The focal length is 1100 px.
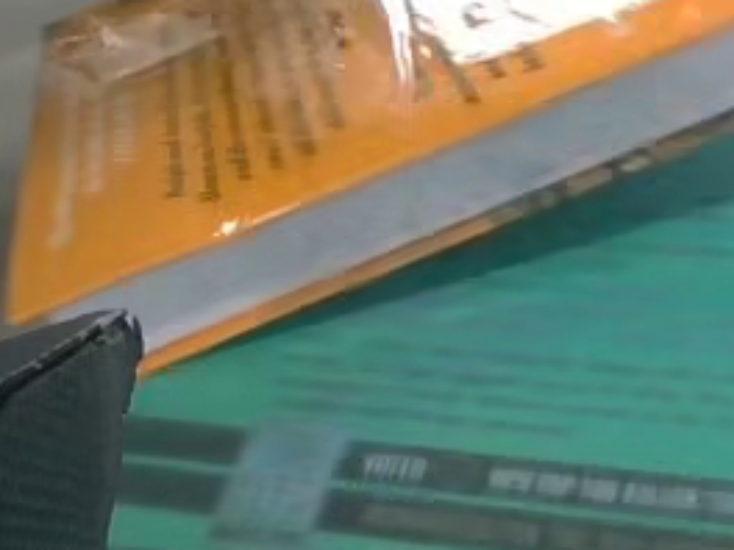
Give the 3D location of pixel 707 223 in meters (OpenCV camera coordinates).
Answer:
(0.080, -0.012, 0.253)

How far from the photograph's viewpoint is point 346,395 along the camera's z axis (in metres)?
0.238

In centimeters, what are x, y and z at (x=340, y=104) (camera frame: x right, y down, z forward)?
(-0.6, -4.2, 27.0)

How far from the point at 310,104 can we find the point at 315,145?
0.065 ft

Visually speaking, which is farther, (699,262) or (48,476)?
(699,262)

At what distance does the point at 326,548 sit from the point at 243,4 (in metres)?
0.185

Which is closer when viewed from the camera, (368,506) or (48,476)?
(48,476)

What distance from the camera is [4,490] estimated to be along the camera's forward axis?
7.3 cm

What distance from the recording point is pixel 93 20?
361 millimetres

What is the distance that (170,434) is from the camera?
0.239 metres

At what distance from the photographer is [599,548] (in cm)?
19.7

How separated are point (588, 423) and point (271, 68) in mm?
136

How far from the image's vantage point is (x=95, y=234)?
0.264 metres

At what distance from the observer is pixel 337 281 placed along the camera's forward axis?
25.8 centimetres

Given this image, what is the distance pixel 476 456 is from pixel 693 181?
9.5cm

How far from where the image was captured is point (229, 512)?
0.725 ft

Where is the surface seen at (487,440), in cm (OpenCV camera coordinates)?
(2.5, 3.3, 22.2)

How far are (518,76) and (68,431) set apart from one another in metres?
0.188

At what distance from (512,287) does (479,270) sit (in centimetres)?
1.1

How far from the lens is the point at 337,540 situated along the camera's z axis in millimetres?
211
